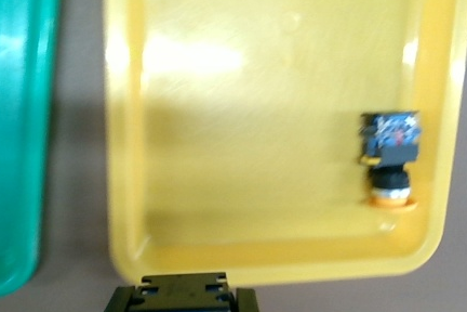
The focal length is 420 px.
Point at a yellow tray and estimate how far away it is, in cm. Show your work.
Location: (267, 21)
Opposite edges: (107, 92), (461, 92)
Apparent span = 461 - 107 = 354 px
Actual span ~ 26.4 cm
Depth = focal length * actual span / apparent span = 420 * 26.4 / 354 = 31.3 cm
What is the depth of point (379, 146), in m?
0.320
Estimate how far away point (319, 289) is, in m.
0.364
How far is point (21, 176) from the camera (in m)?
0.291
